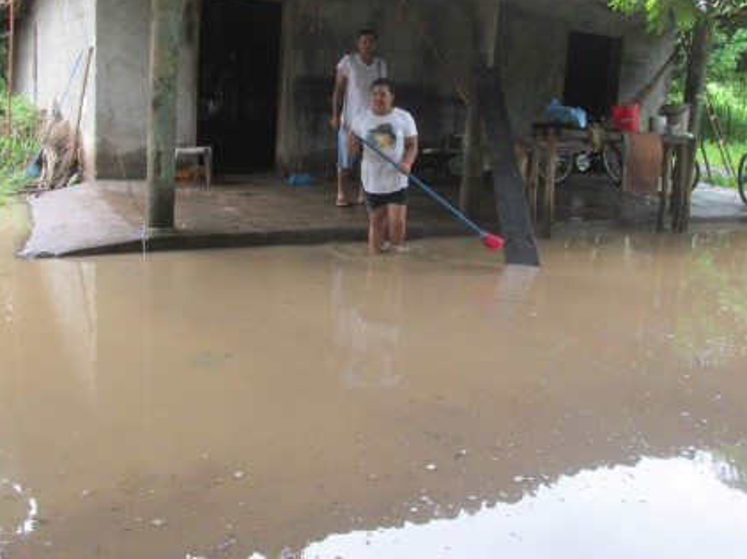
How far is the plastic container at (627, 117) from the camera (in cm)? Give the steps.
Edges: (611, 117), (640, 117)
Physical span: about 30.3 cm
Span in pixels = 640 - 611 = 29 px
Focal length: about 790 px
Distance = focal length * physical span / span in pixels = 790 * 30.3 / 29 = 825.4 cm
